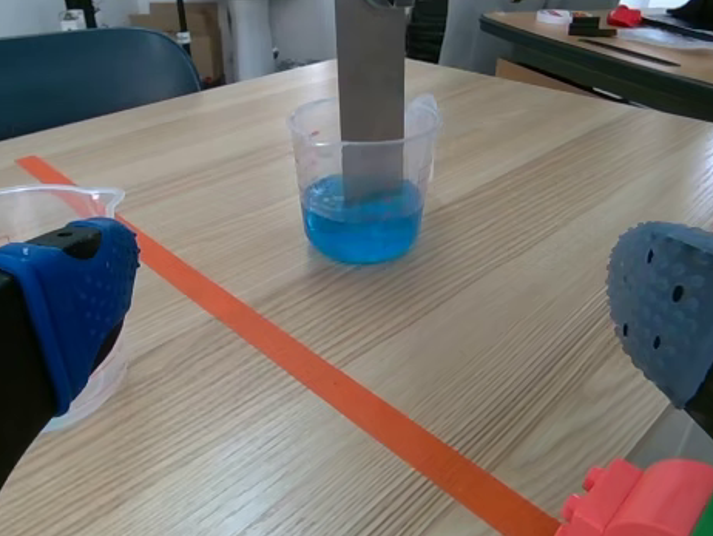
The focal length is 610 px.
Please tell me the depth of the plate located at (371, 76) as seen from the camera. Roughly 33.9 cm.
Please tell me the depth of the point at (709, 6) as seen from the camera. Roughly 101.5 cm.
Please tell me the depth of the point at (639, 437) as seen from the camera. Roughly 27.0 cm.
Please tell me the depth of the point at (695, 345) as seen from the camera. Roughly 9.1 cm.
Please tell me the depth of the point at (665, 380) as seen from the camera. Roughly 9.8 cm.
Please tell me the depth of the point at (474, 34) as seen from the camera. Roughly 146.7 cm.
